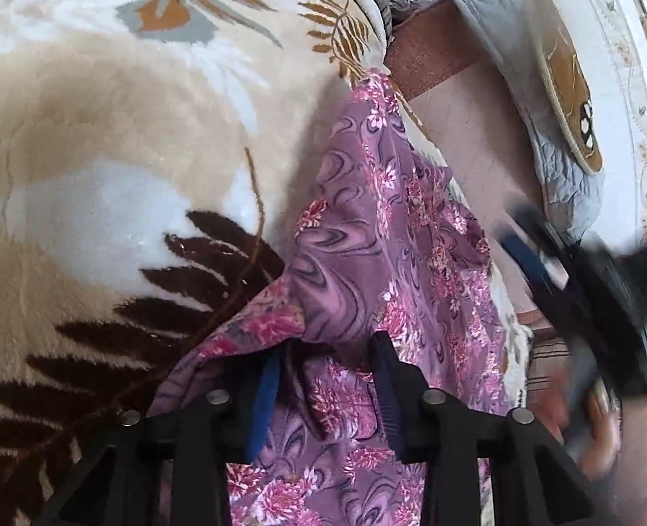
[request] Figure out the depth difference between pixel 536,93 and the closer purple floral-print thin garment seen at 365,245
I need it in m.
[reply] 0.152
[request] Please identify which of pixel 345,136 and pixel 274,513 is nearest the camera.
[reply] pixel 274,513
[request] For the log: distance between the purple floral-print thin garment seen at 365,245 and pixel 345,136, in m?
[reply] 0.069
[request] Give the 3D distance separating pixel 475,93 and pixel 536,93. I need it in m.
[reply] 0.101
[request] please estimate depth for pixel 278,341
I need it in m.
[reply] 0.095
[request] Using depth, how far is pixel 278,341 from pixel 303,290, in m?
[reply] 0.019
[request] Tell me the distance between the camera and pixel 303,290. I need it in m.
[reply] 0.102
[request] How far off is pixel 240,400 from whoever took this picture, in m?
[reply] 0.078
